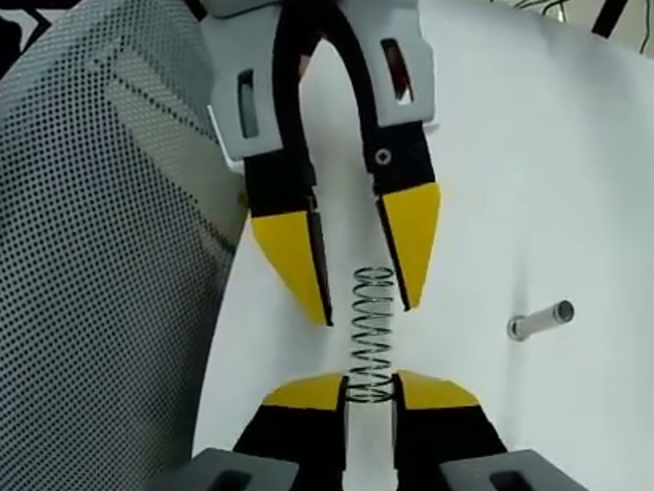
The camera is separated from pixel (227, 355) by 20 cm.
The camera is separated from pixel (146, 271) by 19 cm.
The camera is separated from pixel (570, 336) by 18 cm.
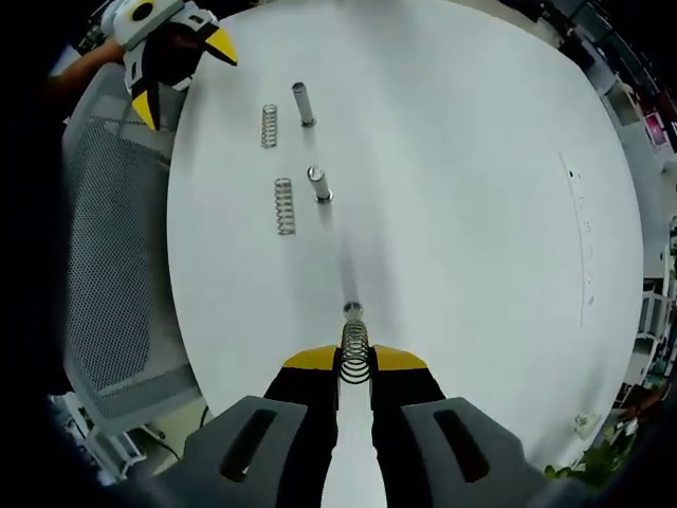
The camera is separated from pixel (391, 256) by 20 cm.
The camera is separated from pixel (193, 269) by 20 cm.
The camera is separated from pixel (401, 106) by 21 cm.
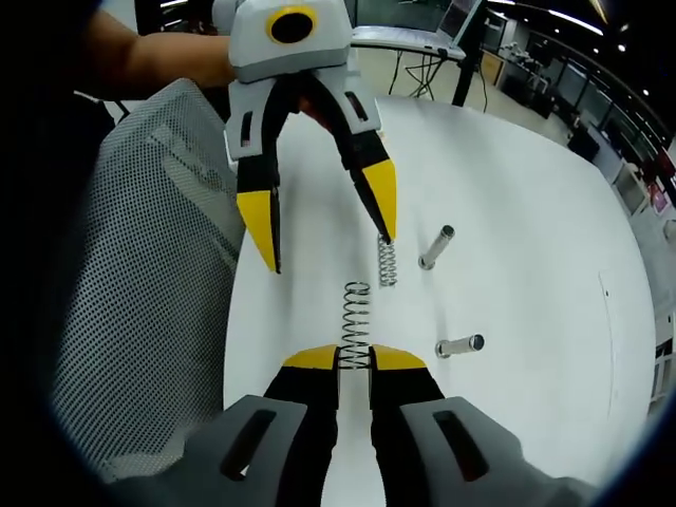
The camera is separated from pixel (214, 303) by 20 cm.
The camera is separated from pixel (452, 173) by 28 cm.
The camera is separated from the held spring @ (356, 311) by 19 cm.
